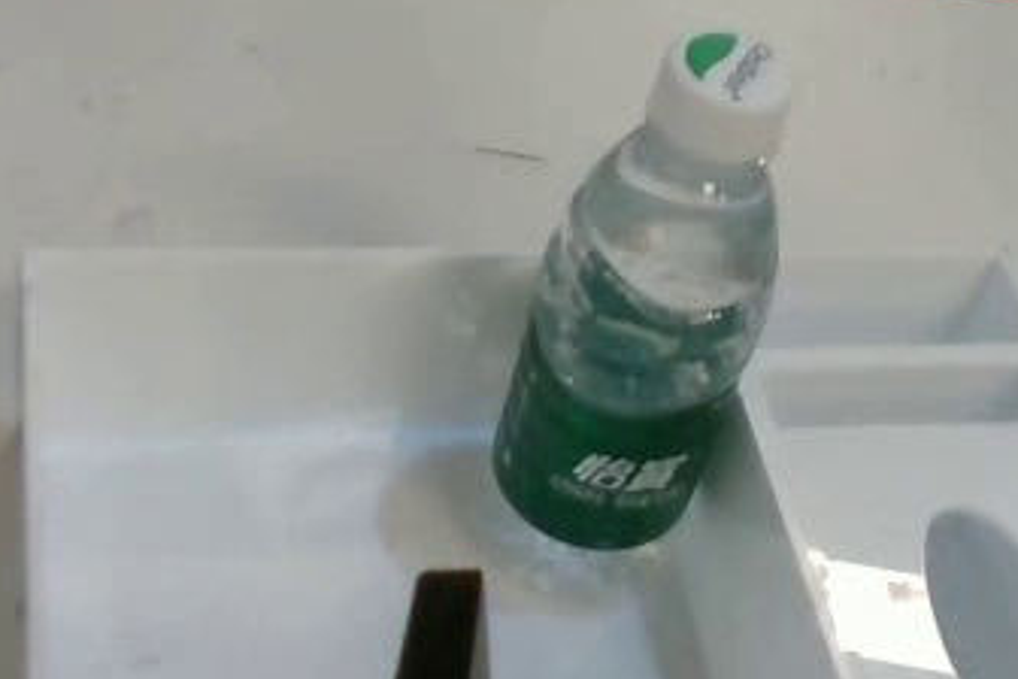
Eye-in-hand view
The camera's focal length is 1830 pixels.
To pick up the bottle, how wide is it across?
6.0 centimeters
How distant is the white box at (186,513) from the bottle at (640,350)?
16.2 centimeters
Which sits in front relative to the camera, the bottle or the white box?
The bottle
